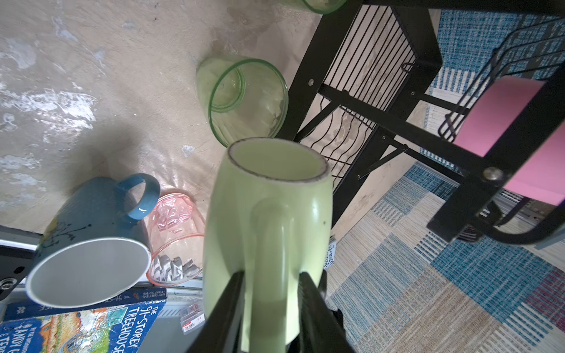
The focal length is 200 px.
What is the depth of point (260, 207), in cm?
8.8
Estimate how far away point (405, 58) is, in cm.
39.7
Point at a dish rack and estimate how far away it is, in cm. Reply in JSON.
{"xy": [367, 71], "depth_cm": 35.7}
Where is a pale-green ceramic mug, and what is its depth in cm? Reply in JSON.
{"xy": [275, 227], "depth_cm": 8.6}
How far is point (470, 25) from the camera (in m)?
0.409
